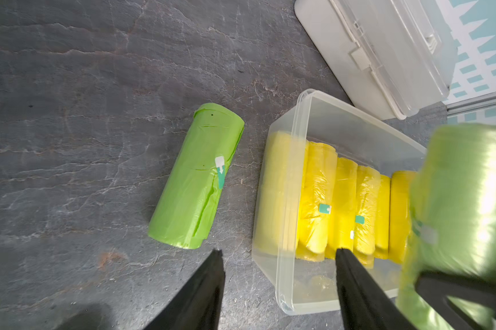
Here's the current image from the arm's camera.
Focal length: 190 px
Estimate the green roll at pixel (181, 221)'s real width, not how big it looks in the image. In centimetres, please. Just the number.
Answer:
4.7
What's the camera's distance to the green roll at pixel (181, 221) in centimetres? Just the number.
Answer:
16.1
